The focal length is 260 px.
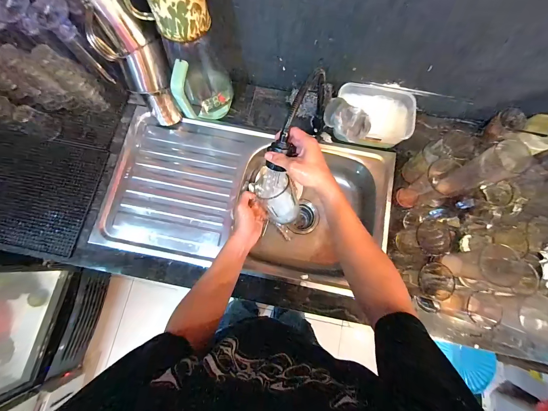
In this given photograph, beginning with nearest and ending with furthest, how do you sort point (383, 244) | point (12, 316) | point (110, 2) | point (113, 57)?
point (110, 2) → point (113, 57) → point (383, 244) → point (12, 316)

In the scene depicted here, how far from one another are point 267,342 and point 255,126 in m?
0.558

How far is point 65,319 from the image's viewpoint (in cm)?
115.3

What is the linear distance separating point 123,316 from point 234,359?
4.569 feet

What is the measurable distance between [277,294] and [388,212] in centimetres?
35.8

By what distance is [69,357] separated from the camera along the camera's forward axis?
1214 millimetres

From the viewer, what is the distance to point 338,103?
62.4cm

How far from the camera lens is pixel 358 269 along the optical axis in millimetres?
415

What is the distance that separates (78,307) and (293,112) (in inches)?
54.34

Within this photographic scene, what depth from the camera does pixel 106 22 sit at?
504mm

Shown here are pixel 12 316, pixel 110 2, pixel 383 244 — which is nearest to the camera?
pixel 110 2

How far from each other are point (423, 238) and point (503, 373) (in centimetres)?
113.8

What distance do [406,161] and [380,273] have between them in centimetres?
43.1

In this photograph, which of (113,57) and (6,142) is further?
(6,142)

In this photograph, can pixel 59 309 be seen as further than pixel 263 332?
Yes

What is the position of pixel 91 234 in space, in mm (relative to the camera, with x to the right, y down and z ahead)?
(-468, 74, 654)

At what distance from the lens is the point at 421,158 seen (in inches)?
23.73

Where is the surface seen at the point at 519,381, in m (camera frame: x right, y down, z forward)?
(1.045, 0.751, 1.088)

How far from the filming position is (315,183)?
1.424 ft

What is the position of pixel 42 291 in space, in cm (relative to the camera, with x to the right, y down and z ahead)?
(-104.0, 38.9, 114.9)

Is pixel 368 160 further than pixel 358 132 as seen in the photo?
Yes

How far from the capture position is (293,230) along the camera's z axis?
2.691 ft

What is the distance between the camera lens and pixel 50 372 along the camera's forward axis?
3.687 feet
